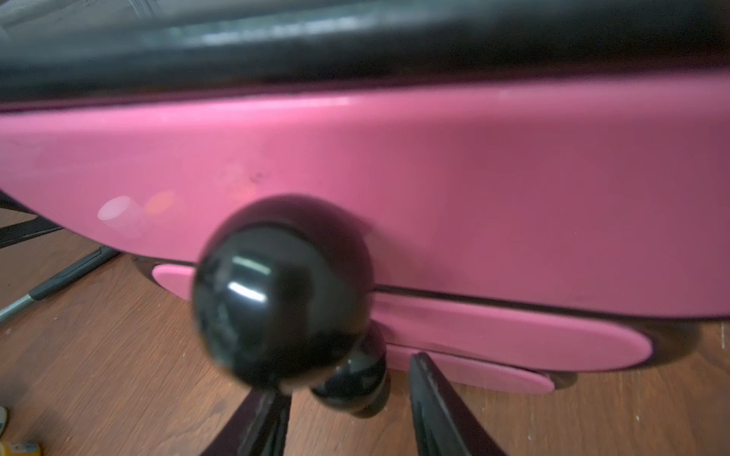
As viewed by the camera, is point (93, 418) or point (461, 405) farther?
point (93, 418)

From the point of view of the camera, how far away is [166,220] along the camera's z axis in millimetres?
71

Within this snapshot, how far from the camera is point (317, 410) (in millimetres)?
161

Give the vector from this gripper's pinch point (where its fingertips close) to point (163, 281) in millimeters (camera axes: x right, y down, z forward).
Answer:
(-87, -27, 20)

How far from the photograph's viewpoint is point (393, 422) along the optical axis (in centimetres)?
15.1

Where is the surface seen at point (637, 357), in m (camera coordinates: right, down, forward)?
(0.077, 0.034, 0.070)

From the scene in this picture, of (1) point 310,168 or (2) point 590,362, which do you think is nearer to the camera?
(1) point 310,168

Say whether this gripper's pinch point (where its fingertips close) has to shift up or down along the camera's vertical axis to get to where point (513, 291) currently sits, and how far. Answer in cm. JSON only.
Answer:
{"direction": "up", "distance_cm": 3.5}

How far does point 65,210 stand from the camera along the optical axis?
7.9cm

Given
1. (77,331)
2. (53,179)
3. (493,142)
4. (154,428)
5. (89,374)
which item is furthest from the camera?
(77,331)

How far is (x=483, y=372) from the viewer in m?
0.11

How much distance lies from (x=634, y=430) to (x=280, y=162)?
0.21 m

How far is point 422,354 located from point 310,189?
0.07 metres

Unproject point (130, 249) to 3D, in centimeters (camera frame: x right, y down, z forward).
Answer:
(-8.3, 0.9, 9.5)

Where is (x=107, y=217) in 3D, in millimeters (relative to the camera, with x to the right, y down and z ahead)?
(-76, -2, 78)

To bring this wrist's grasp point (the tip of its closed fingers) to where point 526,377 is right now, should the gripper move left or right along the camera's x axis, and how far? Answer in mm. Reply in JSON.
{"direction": "right", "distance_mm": 68}

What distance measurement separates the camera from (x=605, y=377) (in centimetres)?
14.7

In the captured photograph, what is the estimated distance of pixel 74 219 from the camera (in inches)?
3.29

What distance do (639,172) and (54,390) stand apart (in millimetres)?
337

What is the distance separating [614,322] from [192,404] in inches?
8.93

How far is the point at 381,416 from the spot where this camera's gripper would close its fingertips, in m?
0.08

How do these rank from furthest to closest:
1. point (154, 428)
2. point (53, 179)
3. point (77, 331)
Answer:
point (77, 331), point (154, 428), point (53, 179)

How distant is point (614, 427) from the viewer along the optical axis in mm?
135

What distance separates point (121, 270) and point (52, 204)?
22.6 centimetres

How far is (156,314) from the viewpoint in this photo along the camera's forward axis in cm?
21.7

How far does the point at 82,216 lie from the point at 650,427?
0.868 feet

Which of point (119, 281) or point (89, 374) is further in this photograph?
point (119, 281)
